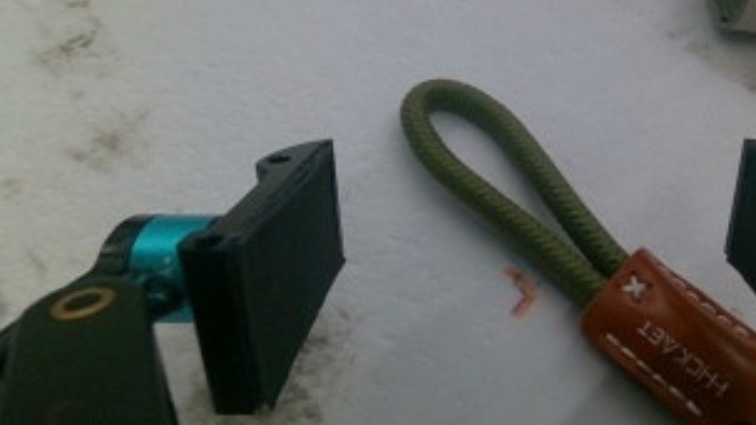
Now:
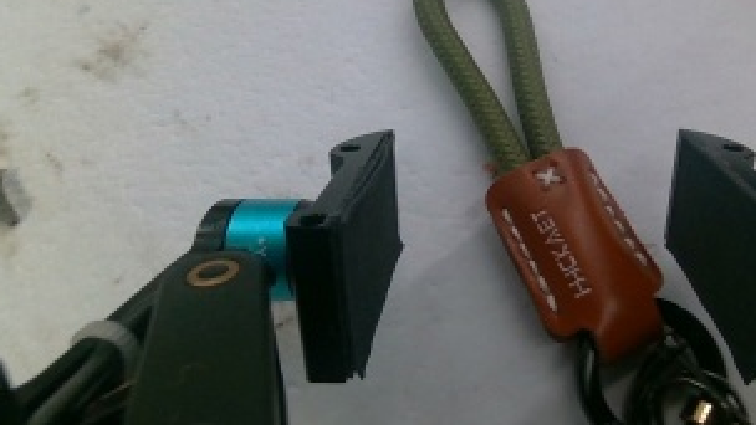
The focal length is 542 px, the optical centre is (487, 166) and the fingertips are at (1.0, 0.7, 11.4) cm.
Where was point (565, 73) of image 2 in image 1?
[580, 176]
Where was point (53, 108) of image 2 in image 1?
[38, 200]
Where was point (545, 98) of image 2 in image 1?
[586, 209]
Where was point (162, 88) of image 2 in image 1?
[163, 181]
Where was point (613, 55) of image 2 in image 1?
[623, 161]
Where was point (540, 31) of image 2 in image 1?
[551, 141]
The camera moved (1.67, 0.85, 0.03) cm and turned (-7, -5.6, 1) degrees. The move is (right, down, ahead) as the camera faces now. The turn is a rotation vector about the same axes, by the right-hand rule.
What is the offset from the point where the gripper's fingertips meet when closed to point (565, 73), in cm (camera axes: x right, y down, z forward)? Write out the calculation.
Same point in image 1: (580, 176)
Lens distortion: small
Without the rotation = (580, 176) rotated by (7, 5.6, -1) degrees = (636, 107)
Disparity in x = 636 - 565 = 71 px
Pixels from centre = 636 - 487 = 149 px
Depth = (focal length · move right - pixels from centre · move ahead) / disparity = (542 · 1.67 - 149 · 0.03) / 71 = (905.14 - 4.47) / 71 = 900.67 / 71 = 12.7 cm
Right of the camera = (x - centre x) · depth / focal length = (565 - 487) · 12.7 / 542 = 1.8 cm
Down from the camera = (y - centre y) · depth / focal length = (73 - 166) · 12.7 / 542 = -2.2 cm
Offset = (right, down, depth) - fingertips = (1.8, -2.2, 12.7) - (1.0, 0.7, 11.4) = (0.8, -2.9, 1.3) cm
Between the fingers? no
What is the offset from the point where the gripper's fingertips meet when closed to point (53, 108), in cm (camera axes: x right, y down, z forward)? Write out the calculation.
Same point in image 1: (38, 200)
Lens distortion: small
Without the rotation = (38, 200) rotated by (7, 5.6, -1) degrees = (121, 140)
Disparity in x = 121 - 53 = 68 px
Pixels from centre = 121 - 487 = -366 px
Depth = (focal length · move right - pixels from centre · move ahead) / disparity = (542 · 1.67 - (-366) · 0.03) / 68 = (905.14 - (-10.98)) / 68 = 916.12 / 68 = 13.5 cm
Right of the camera ≈ -11.0 cm
Down from the camera ≈ -1.5 cm
Offset = (right, down, depth) - fingertips = (-11.0, -1.5, 13.5) - (1.0, 0.7, 11.4) = (-12.0, -2.2, 2.1) cm
Between the fingers? no
